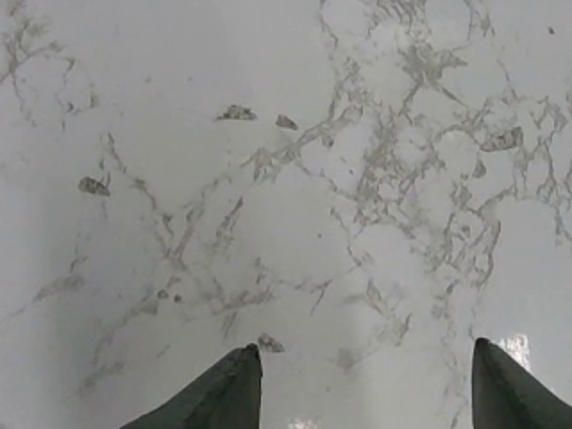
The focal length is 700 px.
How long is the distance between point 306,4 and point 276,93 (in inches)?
1.77

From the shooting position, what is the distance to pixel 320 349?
0.271 meters

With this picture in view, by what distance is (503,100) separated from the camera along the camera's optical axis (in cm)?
32.8

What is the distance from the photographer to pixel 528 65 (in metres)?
0.338

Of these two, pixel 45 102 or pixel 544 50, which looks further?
pixel 544 50

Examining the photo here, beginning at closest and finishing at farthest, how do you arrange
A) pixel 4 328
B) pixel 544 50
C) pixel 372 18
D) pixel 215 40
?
pixel 4 328 → pixel 215 40 → pixel 372 18 → pixel 544 50

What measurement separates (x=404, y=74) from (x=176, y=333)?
152 millimetres

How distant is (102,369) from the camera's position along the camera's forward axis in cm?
24.6

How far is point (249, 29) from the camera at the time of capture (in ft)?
0.972

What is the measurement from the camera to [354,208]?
291mm

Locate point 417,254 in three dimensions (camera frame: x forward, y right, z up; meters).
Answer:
(0.294, 0.056, -0.017)

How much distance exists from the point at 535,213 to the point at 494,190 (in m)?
0.024

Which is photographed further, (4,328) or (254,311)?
(254,311)

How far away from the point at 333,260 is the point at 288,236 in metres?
0.020

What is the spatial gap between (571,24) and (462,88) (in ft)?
0.271

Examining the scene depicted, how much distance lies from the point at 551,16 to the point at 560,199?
9.7 centimetres

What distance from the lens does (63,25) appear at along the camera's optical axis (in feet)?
0.896

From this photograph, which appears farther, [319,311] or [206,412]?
[319,311]

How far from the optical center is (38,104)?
263 millimetres

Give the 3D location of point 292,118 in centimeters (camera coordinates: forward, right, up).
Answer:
(29.2, 0.3, 3.9)

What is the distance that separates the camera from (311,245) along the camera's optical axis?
28.1 centimetres

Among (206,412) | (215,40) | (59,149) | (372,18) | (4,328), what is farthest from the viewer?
(372,18)

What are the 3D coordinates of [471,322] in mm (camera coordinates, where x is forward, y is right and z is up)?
(293, 80, -47)
